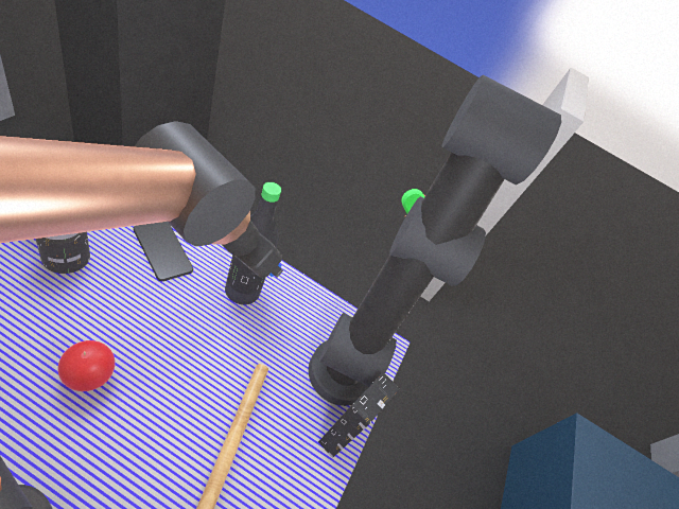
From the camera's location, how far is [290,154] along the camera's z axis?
272.2 cm

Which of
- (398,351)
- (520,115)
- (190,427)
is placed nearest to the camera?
(520,115)

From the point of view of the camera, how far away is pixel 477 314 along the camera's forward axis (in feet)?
7.79

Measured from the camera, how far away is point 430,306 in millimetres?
2293

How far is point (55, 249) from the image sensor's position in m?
0.77

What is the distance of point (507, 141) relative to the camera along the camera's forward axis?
1.742ft

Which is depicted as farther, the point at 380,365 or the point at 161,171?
the point at 380,365

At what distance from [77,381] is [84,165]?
1.756 ft

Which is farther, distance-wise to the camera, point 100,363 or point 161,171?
point 100,363

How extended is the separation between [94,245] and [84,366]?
1.016 ft

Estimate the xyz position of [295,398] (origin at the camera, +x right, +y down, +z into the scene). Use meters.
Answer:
(-0.084, 0.273, 0.829)

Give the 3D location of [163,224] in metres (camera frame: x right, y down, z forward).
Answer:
(-0.392, -0.068, 0.974)

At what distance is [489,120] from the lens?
526mm

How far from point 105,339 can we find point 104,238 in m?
0.24

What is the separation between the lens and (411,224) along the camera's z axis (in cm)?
63.0

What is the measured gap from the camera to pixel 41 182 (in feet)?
0.79

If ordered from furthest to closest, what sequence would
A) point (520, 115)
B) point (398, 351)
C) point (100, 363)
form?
1. point (398, 351)
2. point (100, 363)
3. point (520, 115)

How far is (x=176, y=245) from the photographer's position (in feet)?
3.12

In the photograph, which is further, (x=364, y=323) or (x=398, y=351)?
(x=398, y=351)

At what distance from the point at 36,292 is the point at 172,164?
24.92 inches

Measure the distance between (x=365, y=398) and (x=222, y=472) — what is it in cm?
25.5

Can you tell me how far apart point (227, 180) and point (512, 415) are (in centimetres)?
205.9

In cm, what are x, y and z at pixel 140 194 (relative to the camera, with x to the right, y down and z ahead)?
(-14.1, -4.2, 30.8)
